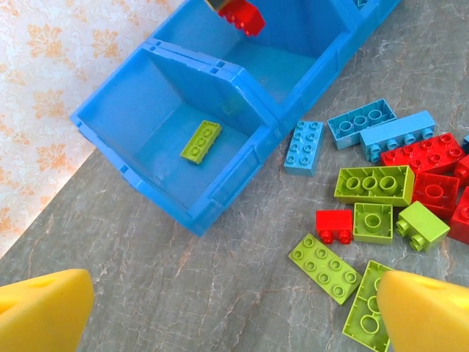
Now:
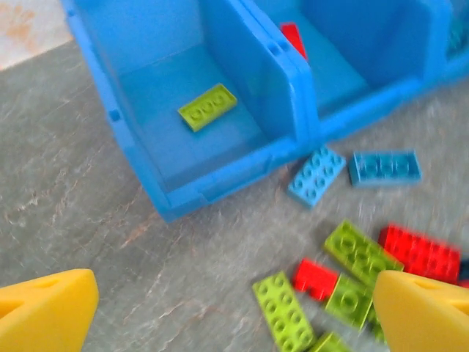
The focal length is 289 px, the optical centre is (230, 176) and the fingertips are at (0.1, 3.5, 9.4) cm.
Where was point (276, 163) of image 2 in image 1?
[263, 150]
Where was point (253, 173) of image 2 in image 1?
[250, 167]
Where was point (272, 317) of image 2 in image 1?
[316, 274]
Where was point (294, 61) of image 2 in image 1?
[230, 70]
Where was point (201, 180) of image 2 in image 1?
[208, 190]
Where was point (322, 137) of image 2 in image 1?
[288, 112]
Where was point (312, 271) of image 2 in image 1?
[328, 216]
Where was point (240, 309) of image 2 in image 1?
[288, 281]
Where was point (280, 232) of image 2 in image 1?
[296, 205]
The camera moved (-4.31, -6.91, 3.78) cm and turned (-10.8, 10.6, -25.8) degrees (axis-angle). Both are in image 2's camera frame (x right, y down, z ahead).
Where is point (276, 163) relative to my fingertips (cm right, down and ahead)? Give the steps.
Same point in image 1: (263, 150)
Lens distortion: small
Without the rotation = (263, 150) rotated by (10.8, -10.6, 25.8) degrees = (232, 101)
Disparity in y = 101 - 163 = -62 px
Pixels from centre = 101 - 176 = -75 px
Depth = (focal length * move down - pixels from centre * move ahead) / disparity = (289 * (-6.91) - (-75) * 3.78) / (-62) = (-1996.99 - (-283.5)) / (-62) = -1713.49 / (-62) = 27.6 cm
Right of the camera = (x - centre x) * depth / focal length = (276 - 230) * 27.6 / 289 = 4.4 cm
Down from the camera = (y - centre y) * depth / focal length = (163 - 176) * 27.6 / 289 = -1.2 cm
From the fingertips = (right, down, depth) - fingertips = (4.4, -1.2, 27.6) - (0.1, 3.5, 9.4) = (4.3, -4.7, 18.2) cm
If I closed now, would that point be between the fingertips? no
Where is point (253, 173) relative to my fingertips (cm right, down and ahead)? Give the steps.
Same point in image 1: (250, 167)
Lens distortion: small
Without the rotation = (250, 167) rotated by (10.8, -10.6, 25.8) degrees = (212, 111)
Disparity in y = 111 - 173 = -62 px
Pixels from centre = 111 - 176 = -65 px
Depth = (focal length * move down - pixels from centre * move ahead) / disparity = (289 * (-6.91) - (-65) * 3.78) / (-62) = (-1996.99 - (-245.7)) / (-62) = -1751.29 / (-62) = 28.2 cm
Right of the camera = (x - centre x) * depth / focal length = (253 - 230) * 28.2 / 289 = 2.2 cm
Down from the camera = (y - centre y) * depth / focal length = (173 - 176) * 28.2 / 289 = -0.3 cm
From the fingertips = (right, down, depth) - fingertips = (2.2, -0.3, 28.2) - (0.1, 3.5, 9.4) = (2.1, -3.8, 18.8) cm
If I closed now, would that point be between the fingertips? no
